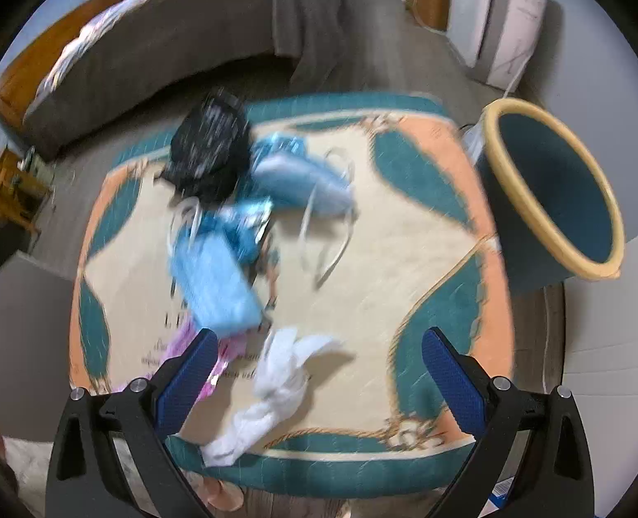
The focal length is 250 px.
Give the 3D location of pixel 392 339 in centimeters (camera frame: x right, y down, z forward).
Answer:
(5.3, 5.9, 17.3)

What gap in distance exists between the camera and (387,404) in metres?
0.15

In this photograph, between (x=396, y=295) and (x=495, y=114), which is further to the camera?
(x=495, y=114)

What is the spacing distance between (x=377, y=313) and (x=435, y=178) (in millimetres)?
139

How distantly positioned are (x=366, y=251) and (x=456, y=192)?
10.7cm

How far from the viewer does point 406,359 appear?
0.17 meters

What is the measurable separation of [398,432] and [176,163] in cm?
32.5

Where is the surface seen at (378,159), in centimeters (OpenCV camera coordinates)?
(5.8, -9.7, 23.1)

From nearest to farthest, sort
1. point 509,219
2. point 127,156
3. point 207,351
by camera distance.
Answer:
point 207,351, point 509,219, point 127,156

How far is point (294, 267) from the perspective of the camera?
0.686 ft

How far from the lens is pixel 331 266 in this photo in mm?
204

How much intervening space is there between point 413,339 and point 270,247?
0.457ft

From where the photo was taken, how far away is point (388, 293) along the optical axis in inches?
7.36

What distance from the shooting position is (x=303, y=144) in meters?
0.25

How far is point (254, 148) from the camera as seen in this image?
0.25 metres

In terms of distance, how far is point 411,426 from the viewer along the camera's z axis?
5.65 inches

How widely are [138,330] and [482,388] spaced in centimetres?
27.9

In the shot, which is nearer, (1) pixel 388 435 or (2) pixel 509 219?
(1) pixel 388 435

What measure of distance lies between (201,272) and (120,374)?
0.17m

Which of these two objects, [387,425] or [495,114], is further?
[495,114]

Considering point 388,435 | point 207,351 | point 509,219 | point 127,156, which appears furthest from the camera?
point 127,156

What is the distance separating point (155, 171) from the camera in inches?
10.69

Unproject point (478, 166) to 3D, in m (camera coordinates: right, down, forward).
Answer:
(0.181, -0.106, 0.233)
